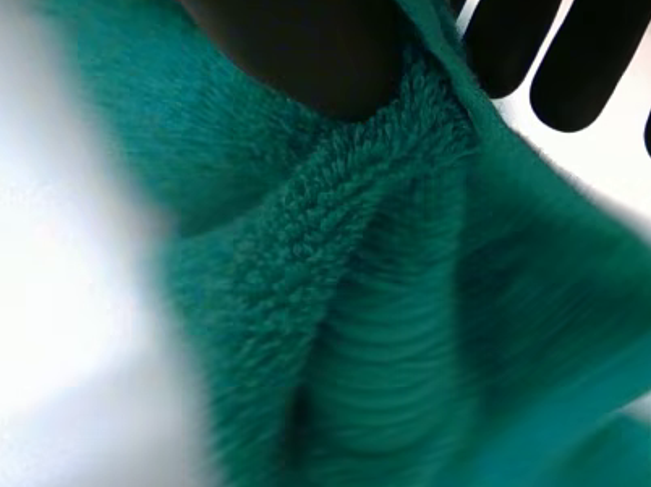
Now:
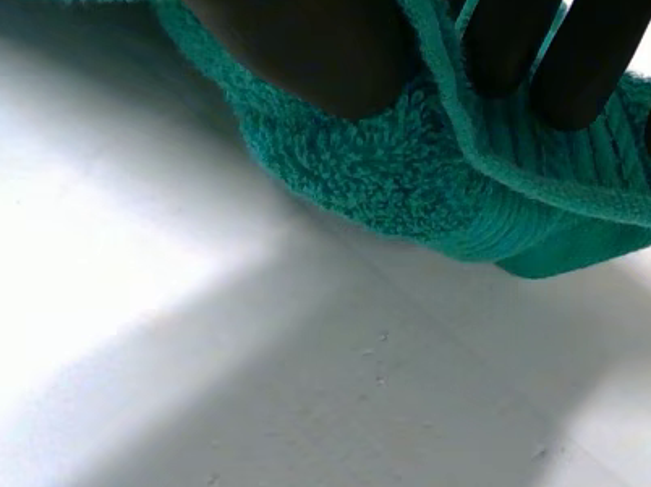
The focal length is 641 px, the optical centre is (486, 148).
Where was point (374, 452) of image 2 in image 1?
out of view
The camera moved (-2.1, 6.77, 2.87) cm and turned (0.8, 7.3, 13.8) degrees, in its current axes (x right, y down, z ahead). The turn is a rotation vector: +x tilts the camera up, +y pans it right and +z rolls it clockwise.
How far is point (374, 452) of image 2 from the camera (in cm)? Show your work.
In image 1: out of view, so can't triangulate
Estimated depth ≈ 14.3 cm
